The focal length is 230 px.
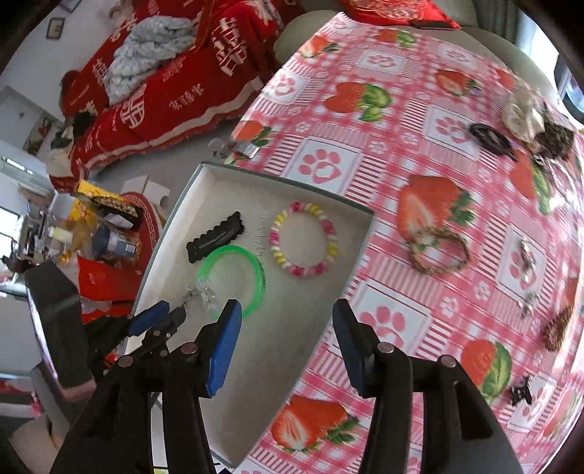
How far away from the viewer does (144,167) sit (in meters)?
1.269

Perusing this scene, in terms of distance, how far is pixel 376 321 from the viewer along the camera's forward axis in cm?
17.8

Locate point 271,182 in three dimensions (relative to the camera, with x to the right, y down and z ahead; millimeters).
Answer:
(-14, -66, 216)

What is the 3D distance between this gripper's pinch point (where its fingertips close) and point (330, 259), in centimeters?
8.3

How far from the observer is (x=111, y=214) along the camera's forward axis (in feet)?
1.713

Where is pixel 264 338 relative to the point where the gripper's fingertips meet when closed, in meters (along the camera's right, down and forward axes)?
(-0.021, 0.048, 0.073)

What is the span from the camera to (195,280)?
0.244 m

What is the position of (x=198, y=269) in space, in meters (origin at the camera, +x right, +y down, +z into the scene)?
(-0.101, 0.023, 0.245)

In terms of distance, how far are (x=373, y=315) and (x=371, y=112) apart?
0.232 meters

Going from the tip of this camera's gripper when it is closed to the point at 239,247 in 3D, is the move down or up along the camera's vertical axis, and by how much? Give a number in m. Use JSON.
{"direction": "up", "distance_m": 0.039}

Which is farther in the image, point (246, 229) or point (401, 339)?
point (246, 229)

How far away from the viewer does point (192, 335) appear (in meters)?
0.229

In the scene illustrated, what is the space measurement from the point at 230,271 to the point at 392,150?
0.217 m

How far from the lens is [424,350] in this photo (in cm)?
15.7

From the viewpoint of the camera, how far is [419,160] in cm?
19.5

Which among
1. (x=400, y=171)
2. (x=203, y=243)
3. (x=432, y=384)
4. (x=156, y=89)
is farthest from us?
(x=156, y=89)

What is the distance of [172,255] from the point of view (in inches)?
10.33

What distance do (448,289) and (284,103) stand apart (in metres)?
0.312

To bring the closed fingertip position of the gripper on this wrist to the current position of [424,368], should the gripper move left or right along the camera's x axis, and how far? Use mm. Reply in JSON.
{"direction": "right", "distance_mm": 53}

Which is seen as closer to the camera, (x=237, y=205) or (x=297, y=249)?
(x=297, y=249)

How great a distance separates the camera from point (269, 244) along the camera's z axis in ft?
0.730

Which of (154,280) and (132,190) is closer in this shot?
(154,280)

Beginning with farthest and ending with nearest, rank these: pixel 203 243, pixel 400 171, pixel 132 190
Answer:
pixel 132 190
pixel 203 243
pixel 400 171

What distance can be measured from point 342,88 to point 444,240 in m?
0.240

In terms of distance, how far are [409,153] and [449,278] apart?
0.443 ft

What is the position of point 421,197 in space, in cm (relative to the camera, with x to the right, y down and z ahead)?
(13.2, -5.1, 18.8)

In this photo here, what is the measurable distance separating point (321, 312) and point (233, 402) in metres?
0.140
